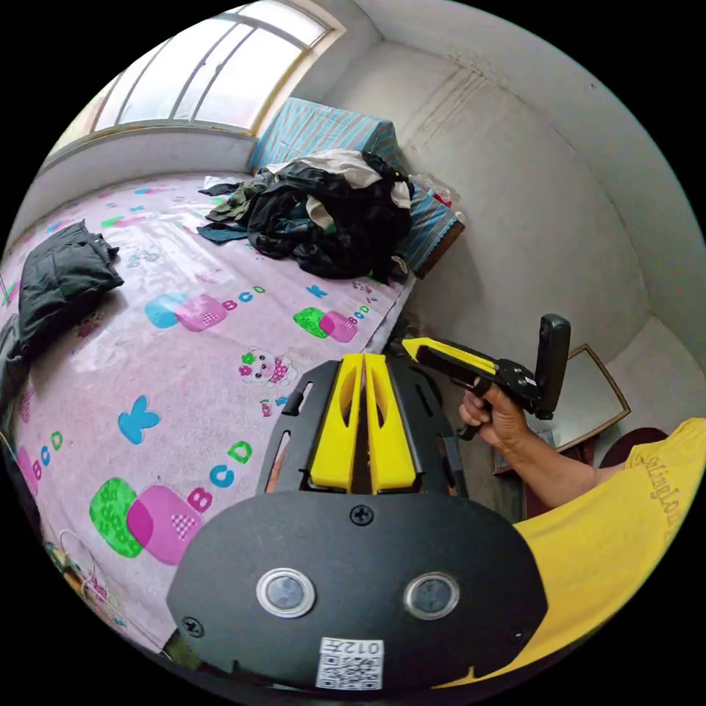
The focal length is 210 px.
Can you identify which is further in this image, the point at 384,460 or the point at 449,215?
the point at 449,215

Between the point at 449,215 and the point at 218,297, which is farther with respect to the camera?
the point at 449,215

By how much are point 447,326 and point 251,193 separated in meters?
2.652

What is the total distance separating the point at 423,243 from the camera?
1.586 metres

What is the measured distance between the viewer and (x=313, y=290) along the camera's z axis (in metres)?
0.798

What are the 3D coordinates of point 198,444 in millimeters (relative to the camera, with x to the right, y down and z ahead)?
(-307, 163, 312)

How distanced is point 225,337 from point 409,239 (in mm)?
1705

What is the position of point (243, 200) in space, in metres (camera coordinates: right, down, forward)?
(-0.657, -0.922, 0.881)

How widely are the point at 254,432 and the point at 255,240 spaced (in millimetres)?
810

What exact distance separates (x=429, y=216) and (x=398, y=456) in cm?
193.7

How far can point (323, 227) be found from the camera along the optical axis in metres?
0.882

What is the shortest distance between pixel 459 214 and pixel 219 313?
192.0 centimetres

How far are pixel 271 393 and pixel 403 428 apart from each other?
0.445m

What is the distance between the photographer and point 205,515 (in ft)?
0.793

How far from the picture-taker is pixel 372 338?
0.825m

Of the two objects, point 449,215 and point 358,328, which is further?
point 449,215

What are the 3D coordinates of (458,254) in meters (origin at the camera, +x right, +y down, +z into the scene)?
(1.195, -1.242, 2.097)

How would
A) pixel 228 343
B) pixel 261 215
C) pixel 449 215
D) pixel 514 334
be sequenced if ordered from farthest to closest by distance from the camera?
1. pixel 514 334
2. pixel 449 215
3. pixel 261 215
4. pixel 228 343

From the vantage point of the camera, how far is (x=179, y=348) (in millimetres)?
387

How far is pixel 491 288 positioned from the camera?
2156 millimetres

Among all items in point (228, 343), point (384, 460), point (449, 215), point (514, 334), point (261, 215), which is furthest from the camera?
point (514, 334)

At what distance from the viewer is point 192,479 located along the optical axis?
0.878 ft

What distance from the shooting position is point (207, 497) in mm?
265
